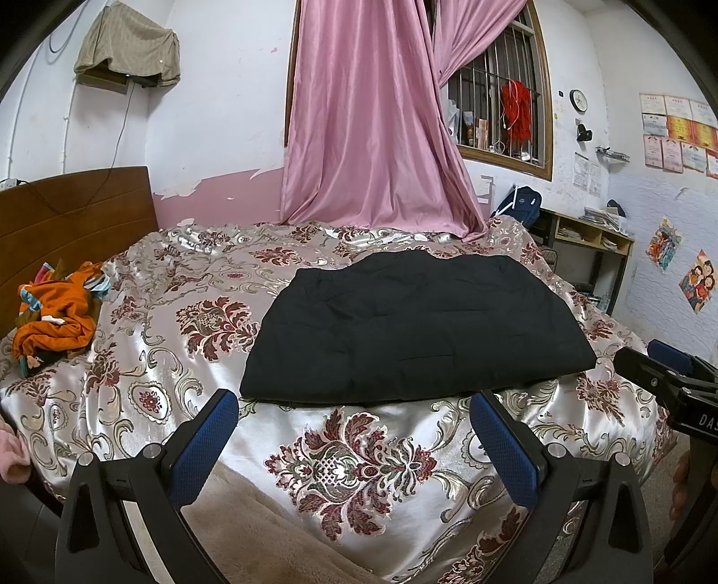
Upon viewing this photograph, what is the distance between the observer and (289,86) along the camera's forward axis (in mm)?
1085

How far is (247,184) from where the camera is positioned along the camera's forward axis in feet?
4.41

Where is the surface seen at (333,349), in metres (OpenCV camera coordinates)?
(-0.027, 0.047, 0.346)

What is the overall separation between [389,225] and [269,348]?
3.987 ft

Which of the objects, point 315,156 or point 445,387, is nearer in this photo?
point 445,387

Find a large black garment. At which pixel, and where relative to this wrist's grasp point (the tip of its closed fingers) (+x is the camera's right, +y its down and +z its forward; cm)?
[413,327], offset (7.5, -1.5, 21.2)

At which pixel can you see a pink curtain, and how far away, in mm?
(372,134), 1245 mm

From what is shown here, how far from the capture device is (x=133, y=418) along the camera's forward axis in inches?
9.97

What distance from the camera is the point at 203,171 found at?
128.3 centimetres

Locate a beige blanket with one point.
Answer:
(251, 529)

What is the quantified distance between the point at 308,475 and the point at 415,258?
390 mm

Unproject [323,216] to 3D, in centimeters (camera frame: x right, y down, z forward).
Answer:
(-16.5, -50.7, 140.8)

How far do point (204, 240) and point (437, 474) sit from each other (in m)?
1.30

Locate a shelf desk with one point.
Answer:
(588, 242)

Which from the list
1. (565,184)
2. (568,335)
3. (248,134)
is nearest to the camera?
(568,335)

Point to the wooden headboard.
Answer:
(76, 210)

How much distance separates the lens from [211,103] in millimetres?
1085

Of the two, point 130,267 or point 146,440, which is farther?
point 130,267

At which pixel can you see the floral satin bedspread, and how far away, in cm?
(354, 462), 28.0 cm

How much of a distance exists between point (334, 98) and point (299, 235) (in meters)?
0.78

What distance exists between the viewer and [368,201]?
4.698 ft

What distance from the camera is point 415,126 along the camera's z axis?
1181 mm

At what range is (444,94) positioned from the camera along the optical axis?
3.923 ft
